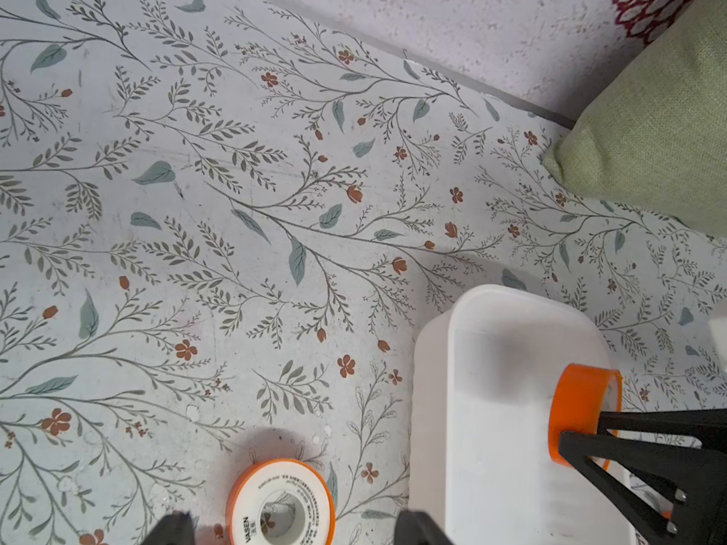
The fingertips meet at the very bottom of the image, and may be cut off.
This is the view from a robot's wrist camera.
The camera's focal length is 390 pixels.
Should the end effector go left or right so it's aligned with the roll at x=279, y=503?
left
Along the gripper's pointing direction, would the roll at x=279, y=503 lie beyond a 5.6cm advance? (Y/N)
Y
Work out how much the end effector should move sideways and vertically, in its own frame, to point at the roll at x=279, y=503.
1.7cm left; 14.1cm down
